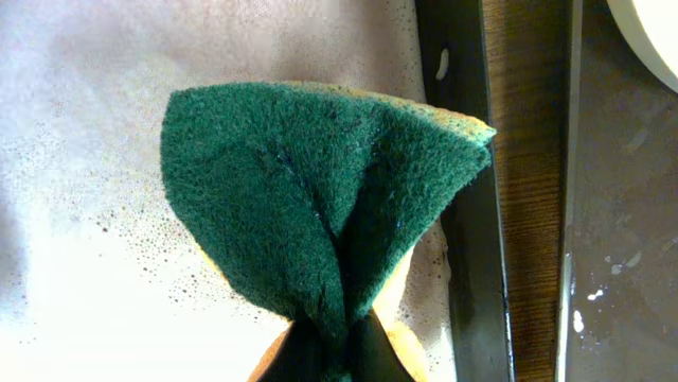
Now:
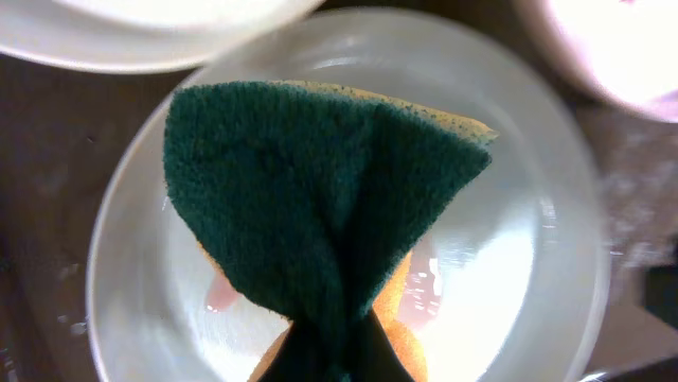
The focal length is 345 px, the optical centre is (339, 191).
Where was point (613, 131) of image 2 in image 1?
out of view
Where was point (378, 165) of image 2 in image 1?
moved
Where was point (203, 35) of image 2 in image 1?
out of view
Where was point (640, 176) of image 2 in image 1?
out of view
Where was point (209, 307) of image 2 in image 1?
out of view
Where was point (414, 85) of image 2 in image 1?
out of view
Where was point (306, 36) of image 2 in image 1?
out of view
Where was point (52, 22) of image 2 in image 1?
out of view
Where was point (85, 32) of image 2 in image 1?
out of view
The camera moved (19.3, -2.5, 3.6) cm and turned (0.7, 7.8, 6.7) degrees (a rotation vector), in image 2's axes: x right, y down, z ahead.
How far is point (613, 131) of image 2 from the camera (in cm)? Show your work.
Same point in image 1: out of view, so can't triangulate
Depth by eye ≈ 15.9 cm
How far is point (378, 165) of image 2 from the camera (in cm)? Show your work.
Same point in image 1: it moved, so can't triangulate
Depth by eye ≈ 7.4 cm
